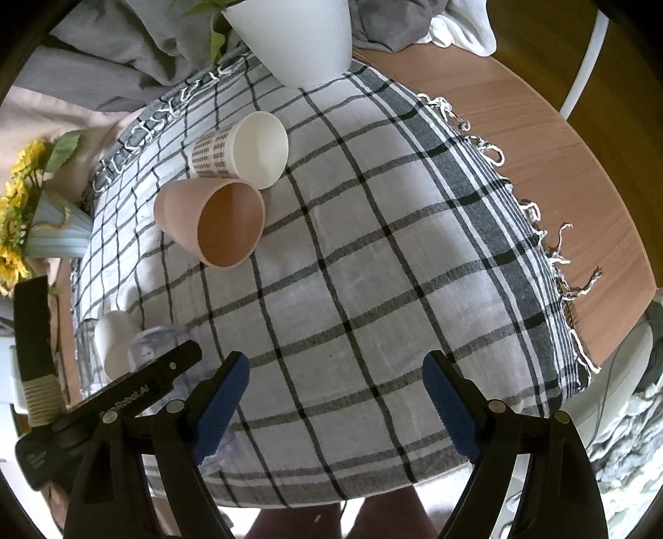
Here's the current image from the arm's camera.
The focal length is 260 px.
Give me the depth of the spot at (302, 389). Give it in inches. I'd estimate 7.4 inches.
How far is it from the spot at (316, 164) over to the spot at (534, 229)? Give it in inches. My estimate is 8.1 inches.
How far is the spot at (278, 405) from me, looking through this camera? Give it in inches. About 7.5 inches from the camera.
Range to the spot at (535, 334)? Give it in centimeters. That's 15.1 centimeters.
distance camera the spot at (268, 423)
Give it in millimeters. Around 189 millimeters.
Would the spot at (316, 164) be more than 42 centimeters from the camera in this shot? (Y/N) N.
